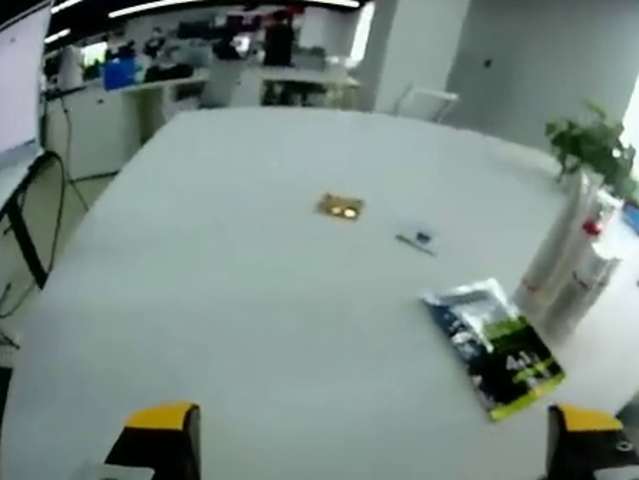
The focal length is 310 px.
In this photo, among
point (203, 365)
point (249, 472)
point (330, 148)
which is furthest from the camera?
point (330, 148)

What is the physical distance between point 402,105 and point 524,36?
2.476 metres

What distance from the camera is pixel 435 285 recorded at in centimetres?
33.8

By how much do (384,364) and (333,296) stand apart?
92 millimetres

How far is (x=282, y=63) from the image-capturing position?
341.6 cm

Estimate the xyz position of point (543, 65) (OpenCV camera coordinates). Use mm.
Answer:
(2021, -1798, 2002)

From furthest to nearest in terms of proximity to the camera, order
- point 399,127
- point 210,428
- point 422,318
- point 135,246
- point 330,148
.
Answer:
point 399,127 → point 330,148 → point 135,246 → point 422,318 → point 210,428

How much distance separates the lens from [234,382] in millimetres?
225

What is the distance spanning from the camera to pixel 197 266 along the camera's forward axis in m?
0.335

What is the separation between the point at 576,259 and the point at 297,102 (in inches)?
139.25

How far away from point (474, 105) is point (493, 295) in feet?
11.468

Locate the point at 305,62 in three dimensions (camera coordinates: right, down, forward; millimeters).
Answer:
(-276, -2263, 3445)

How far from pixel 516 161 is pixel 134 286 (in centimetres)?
117.1

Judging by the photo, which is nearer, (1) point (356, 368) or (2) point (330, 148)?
(1) point (356, 368)

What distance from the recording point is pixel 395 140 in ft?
2.745

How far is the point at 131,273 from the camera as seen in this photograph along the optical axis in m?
0.316

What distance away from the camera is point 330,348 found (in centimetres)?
26.0

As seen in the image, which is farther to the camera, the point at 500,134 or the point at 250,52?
the point at 250,52

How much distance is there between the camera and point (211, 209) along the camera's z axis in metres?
0.439

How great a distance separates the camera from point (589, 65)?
1526 mm

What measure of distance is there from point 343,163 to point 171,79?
2167 mm

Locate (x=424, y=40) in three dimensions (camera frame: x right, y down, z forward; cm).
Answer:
(89.0, -195.0, 236.4)

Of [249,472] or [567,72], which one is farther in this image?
[567,72]
